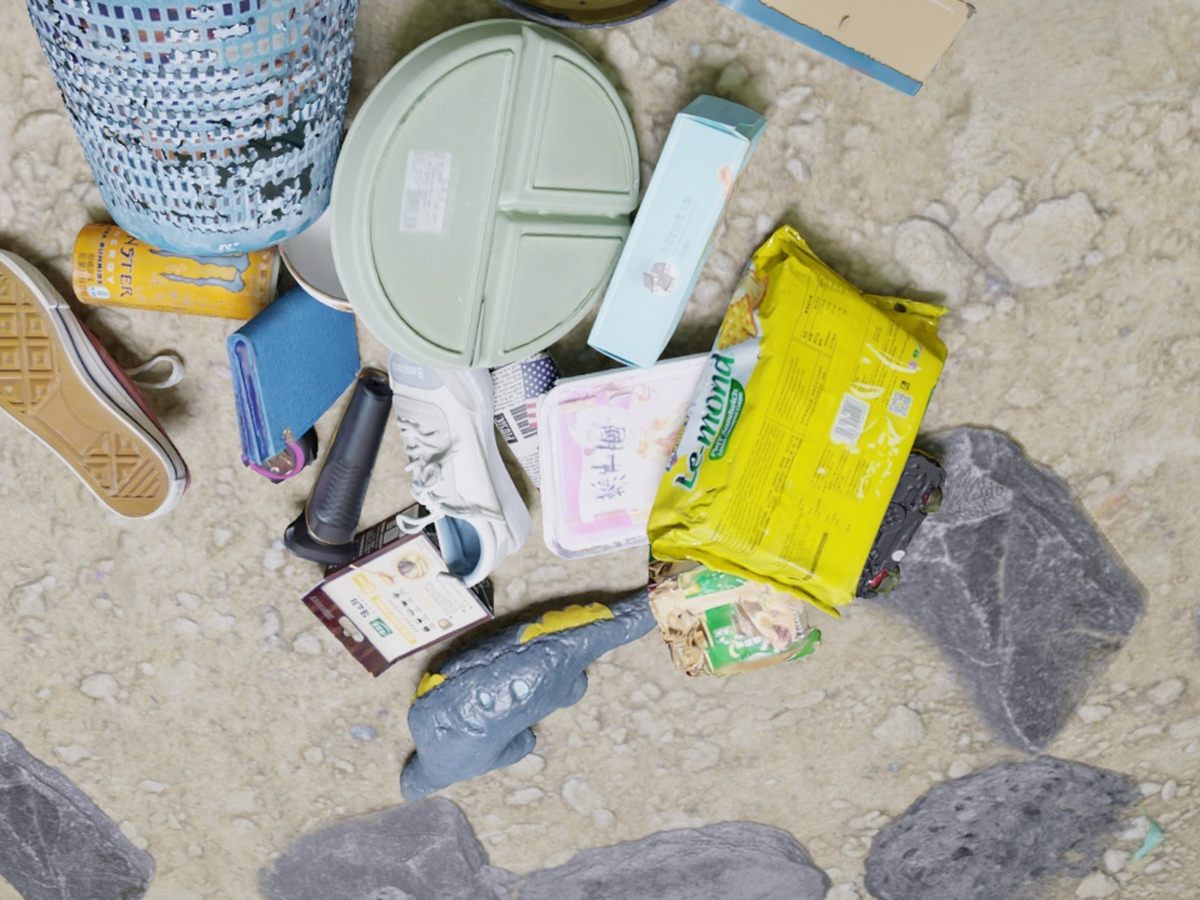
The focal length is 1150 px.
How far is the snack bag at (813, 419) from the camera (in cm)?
80.1
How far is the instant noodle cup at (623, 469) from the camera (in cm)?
85.1
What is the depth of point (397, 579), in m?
0.96
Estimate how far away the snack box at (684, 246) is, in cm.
77.4
